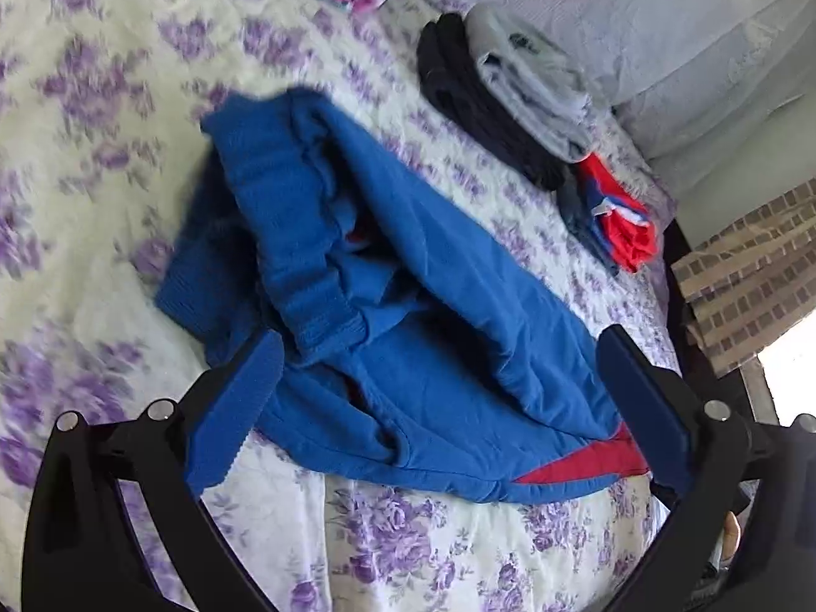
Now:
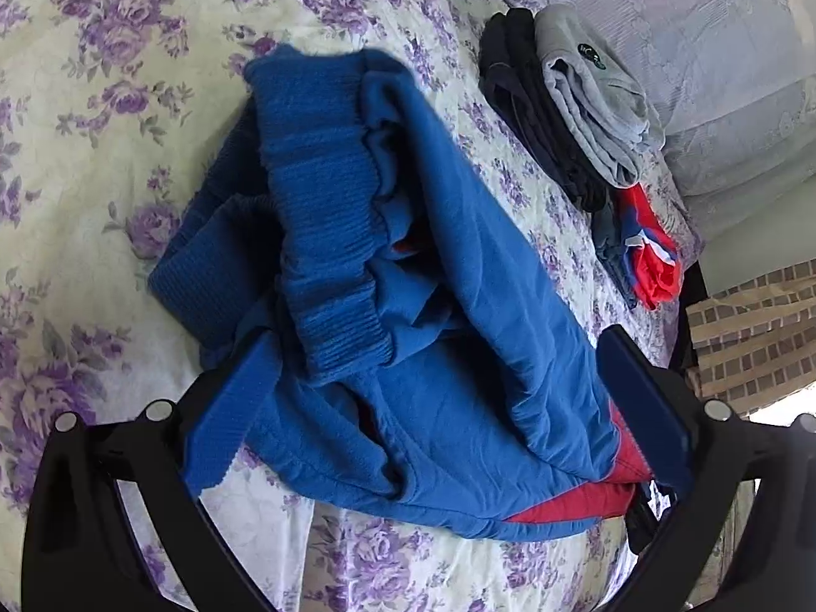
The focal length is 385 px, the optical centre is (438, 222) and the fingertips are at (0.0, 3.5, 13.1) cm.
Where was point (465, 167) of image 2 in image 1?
[395, 163]
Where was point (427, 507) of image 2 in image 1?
[427, 470]
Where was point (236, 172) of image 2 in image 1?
[212, 201]
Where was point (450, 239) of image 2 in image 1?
[390, 223]
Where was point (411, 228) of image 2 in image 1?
[357, 221]
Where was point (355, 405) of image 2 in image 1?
[344, 383]
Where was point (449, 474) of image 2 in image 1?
[444, 439]
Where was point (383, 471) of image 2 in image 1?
[376, 438]
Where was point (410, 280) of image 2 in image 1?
[370, 266]
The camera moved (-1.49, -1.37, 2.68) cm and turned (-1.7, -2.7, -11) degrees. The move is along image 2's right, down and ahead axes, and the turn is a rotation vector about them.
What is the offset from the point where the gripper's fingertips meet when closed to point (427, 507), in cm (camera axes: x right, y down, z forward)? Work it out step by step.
Same point in image 1: (427, 470)
Lens distortion: too large to triangulate
Estimated depth ≈ 13.7 cm
Right of the camera ≈ -0.5 cm
Down from the camera ≈ 12.7 cm
From the fingertips = (right, down, depth) − fingertips = (-0.5, 12.7, 13.7) − (0.0, 3.5, 13.1) = (-0.5, 9.2, 0.6) cm
Is that point where the fingertips would close? no
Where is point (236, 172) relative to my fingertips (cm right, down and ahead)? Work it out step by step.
Same point in image 1: (212, 201)
Lens distortion: too large to triangulate
Estimated depth ≈ 12.9 cm
Right of the camera ≈ -7.5 cm
Down from the camera ≈ -1.9 cm
From the fingertips = (right, down, depth) − fingertips = (-7.5, -1.9, 12.9) − (0.0, 3.5, 13.1) = (-7.5, -5.4, -0.2) cm
Is that point where the fingertips would close? no
